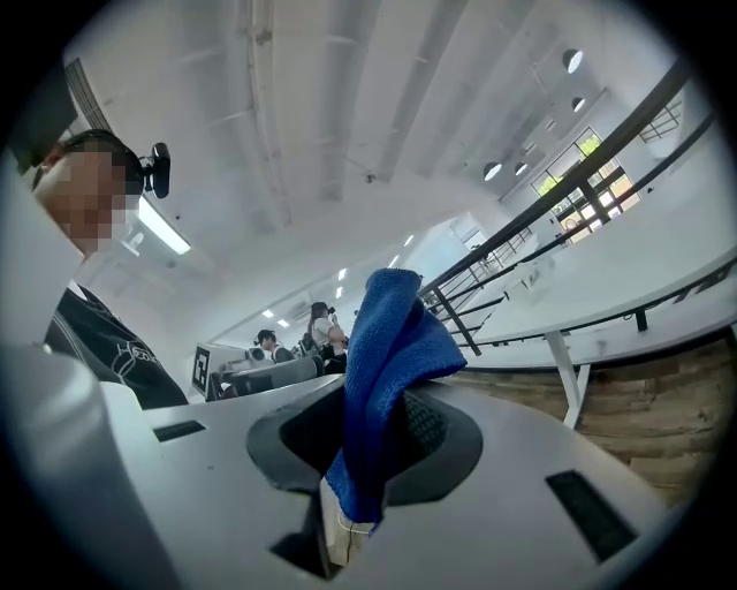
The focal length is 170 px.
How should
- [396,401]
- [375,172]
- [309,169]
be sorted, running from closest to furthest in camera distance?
[396,401], [309,169], [375,172]

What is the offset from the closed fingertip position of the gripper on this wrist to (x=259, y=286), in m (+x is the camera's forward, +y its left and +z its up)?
(2.951, 2.121, 0.181)

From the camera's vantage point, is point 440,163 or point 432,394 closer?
point 432,394

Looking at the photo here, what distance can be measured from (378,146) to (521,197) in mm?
6070

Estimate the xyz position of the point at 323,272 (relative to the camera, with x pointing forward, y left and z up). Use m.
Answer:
(3.467, 0.941, 0.417)

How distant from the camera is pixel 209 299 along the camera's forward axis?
2684mm

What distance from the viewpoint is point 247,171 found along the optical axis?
204.5cm

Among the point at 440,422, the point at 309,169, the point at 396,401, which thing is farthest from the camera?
the point at 309,169

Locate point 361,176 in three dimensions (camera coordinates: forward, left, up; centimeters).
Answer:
(344.4, 18.0, 257.9)

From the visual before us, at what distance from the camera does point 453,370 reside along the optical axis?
0.292ft

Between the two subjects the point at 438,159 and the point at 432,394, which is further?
the point at 438,159

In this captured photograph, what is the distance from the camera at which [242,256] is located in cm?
301.4

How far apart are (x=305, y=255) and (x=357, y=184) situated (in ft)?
6.53

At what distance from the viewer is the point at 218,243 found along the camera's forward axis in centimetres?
270.1

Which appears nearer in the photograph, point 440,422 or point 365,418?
point 440,422

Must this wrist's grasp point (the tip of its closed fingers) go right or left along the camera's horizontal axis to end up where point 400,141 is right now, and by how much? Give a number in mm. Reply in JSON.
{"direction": "right", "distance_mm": 691}

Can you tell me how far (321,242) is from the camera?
3.54 m

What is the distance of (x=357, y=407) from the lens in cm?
8.8

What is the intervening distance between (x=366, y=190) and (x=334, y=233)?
142.8cm

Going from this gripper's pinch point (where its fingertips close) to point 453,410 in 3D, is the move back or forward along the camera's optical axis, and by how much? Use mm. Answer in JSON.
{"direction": "back", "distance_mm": 42}

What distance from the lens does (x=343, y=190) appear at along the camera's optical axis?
3.53 meters

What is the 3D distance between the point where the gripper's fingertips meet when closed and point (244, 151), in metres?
3.24

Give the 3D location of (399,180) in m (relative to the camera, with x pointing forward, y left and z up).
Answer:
(4.192, -0.808, 3.047)

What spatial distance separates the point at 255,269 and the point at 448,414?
12.499 feet

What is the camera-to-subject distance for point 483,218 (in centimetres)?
511.1

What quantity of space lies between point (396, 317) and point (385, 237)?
4083mm

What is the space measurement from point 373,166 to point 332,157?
3.585 feet
